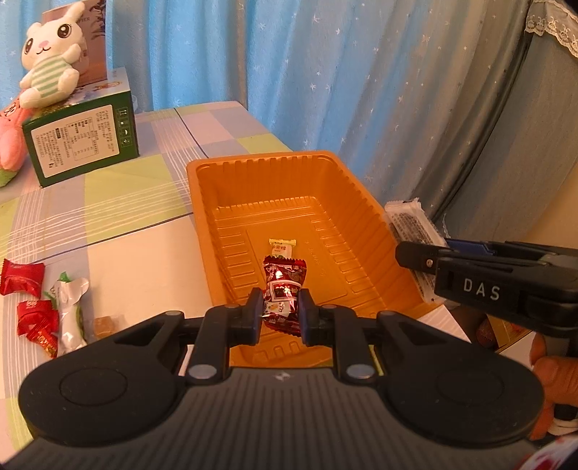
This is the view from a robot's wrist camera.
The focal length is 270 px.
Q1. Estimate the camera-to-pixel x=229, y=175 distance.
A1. 34 cm

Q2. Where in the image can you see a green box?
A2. x=81, y=143

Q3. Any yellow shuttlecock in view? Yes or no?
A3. no

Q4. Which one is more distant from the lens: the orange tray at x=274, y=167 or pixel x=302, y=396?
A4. the orange tray at x=274, y=167

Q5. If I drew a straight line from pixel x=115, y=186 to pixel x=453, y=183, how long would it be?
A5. 130 cm

